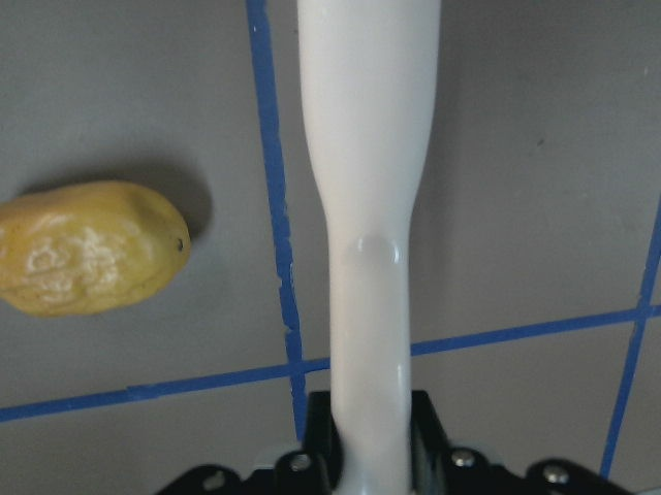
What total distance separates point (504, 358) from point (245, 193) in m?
0.21

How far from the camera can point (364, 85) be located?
0.12 metres

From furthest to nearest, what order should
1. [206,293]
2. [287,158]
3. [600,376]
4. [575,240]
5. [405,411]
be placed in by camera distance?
[600,376]
[575,240]
[206,293]
[287,158]
[405,411]

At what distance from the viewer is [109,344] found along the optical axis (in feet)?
0.90

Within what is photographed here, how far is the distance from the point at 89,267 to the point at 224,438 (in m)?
0.17

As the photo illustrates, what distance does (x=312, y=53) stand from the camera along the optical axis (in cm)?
12.9

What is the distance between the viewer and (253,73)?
232 mm

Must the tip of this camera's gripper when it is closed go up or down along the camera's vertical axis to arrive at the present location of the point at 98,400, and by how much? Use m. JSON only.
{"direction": "down", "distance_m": 0.033}

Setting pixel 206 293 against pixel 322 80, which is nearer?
pixel 322 80

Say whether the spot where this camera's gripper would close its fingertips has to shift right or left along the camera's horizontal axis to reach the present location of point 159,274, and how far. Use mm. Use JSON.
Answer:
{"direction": "left", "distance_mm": 89}

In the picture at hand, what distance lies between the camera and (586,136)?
0.905 ft

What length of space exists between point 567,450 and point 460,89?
29.9cm

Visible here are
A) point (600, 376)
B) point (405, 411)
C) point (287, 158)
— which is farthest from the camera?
point (600, 376)

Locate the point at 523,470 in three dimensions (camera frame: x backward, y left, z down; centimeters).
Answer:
(-37.8, -15.1, 17.6)

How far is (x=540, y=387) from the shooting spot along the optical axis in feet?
1.14

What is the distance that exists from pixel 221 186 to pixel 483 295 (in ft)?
0.58

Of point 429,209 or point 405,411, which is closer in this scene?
point 405,411

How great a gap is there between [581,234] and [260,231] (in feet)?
0.66

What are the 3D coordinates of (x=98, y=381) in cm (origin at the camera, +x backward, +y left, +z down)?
(-28.2, 13.7, 7.8)

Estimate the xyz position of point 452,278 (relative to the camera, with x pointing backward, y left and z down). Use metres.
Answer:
(-0.298, -0.075, 0.018)

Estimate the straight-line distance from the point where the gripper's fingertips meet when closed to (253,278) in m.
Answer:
0.13

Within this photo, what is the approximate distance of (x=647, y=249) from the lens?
0.32m

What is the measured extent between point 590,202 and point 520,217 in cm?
4.6

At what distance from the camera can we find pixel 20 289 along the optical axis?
19.9cm

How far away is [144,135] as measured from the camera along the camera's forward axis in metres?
0.23

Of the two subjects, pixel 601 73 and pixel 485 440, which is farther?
pixel 485 440

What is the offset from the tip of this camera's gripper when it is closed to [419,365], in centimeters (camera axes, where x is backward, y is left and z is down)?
(-15.9, -4.6, 2.0)
